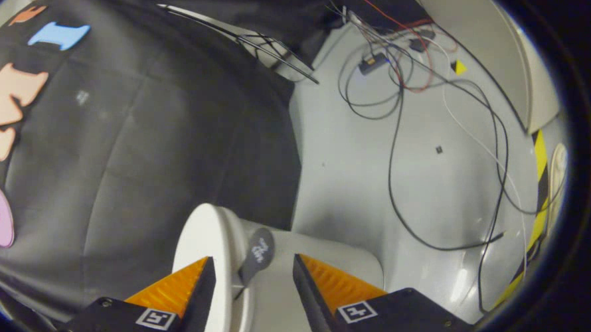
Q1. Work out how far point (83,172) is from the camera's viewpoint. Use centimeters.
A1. about 34.1 centimeters

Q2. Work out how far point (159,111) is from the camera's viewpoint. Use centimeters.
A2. about 45.9 centimeters

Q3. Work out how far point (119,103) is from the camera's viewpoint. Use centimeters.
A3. about 40.2 centimeters

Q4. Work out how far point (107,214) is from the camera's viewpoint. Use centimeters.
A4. about 36.2 centimeters

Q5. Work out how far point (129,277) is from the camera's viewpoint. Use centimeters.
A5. about 37.9 centimeters

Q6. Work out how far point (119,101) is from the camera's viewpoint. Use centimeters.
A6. about 40.3 centimeters

